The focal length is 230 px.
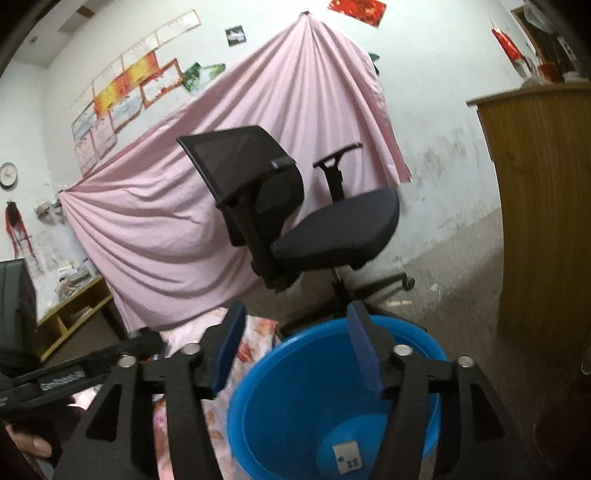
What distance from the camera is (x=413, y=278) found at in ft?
3.204

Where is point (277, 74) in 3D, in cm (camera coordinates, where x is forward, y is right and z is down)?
(87.2, -7.4, -83.9)

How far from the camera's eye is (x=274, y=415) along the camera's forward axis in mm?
273

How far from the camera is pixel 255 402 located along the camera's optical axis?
25.6cm

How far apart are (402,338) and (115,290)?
4.782ft

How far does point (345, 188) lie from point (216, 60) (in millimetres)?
978

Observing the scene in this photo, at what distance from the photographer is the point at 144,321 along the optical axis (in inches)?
44.84

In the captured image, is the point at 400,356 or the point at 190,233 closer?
the point at 400,356

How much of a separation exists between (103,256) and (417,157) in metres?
1.883

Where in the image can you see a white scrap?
[346, 458]

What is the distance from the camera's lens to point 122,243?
3.310 feet

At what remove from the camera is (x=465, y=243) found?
40.67 inches

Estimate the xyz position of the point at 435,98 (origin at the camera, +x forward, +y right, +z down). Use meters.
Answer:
(0.923, 0.833, -0.864)

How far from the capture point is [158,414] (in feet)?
0.598

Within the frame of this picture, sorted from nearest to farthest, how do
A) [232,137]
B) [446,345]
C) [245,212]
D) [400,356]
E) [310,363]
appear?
[400,356], [310,363], [245,212], [446,345], [232,137]

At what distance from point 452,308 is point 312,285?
0.716m

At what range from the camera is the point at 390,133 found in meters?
0.848
